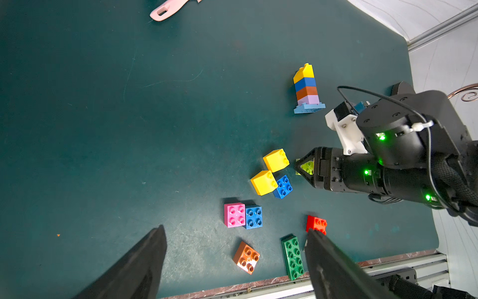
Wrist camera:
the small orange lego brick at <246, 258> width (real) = 4 centimeters
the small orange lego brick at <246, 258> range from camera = 27 centimeters
